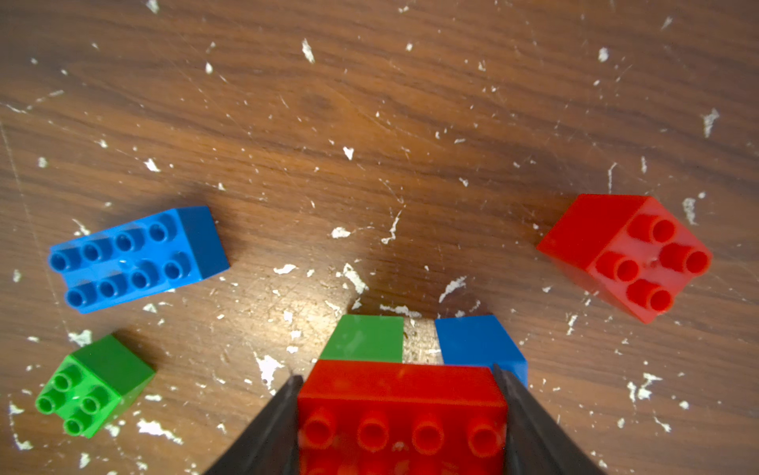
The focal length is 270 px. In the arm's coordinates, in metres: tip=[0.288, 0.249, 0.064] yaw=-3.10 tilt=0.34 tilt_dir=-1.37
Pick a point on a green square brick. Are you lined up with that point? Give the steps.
Green square brick: pixel (367, 337)
Spot straight below the gripper: (393, 391)
Offset right in the image ≈ -0.012 m
Offset up in the image ≈ 0.009 m
Image right, in the arm's axes = (cos(yaw), sin(yaw)) = (cos(-3.10), sin(-3.10)) = (-0.999, -0.042)
Image up, in the arm's axes = (-sin(yaw), cos(yaw)) = (0.042, -0.999)
Move = offset right × image right + offset up × image up = -0.012 × (-0.999, -0.042) + 0.009 × (0.042, -0.999) = (0.012, -0.008) m
Goal = tip + move = (0.288, 0.249) + (0.012, -0.008) = (0.300, 0.241) m
Length of the move = √(0.012² + (-0.008)²) = 0.014 m
Lined up (within 0.02 m)? 0.014 < 0.02, so yes
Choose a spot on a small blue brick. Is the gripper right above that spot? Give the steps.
Small blue brick: pixel (475, 340)
Spot straight below the gripper: (393, 391)
Offset right in the image ≈ 0.034 m
Offset up in the image ≈ 0.008 m
Image right, in the arm's axes = (cos(yaw), sin(yaw)) = (cos(-3.10), sin(-3.10)) = (-0.999, -0.042)
Image up, in the arm's axes = (-sin(yaw), cos(yaw)) = (0.042, -0.999)
Move = offset right × image right + offset up × image up = 0.034 × (-0.999, -0.042) + 0.008 × (0.042, -0.999) = (-0.034, -0.009) m
Goal = tip + move = (0.288, 0.249) + (-0.034, -0.009) = (0.254, 0.240) m
Length of the move = √((-0.034)² + (-0.009)²) = 0.035 m
Lined up (within 0.02 m)? 0.035 ≥ 0.02, so no
